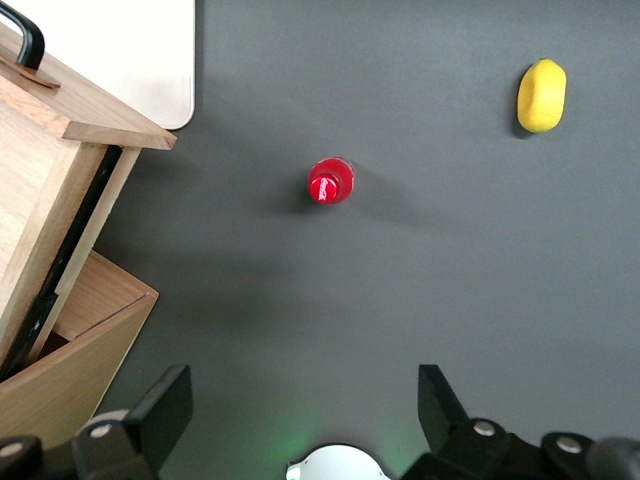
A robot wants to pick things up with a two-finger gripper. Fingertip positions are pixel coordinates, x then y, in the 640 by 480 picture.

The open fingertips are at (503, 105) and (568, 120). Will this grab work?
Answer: Yes

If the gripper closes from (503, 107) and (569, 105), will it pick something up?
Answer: Yes

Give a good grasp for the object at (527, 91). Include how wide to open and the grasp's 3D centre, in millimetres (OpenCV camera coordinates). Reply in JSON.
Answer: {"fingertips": [[508, 99], [567, 95]], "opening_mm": 70, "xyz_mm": [265, -178, 476]}

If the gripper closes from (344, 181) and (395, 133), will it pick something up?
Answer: No

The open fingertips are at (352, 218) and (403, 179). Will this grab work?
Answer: No

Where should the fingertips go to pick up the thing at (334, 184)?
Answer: [[301, 201], [352, 164]]

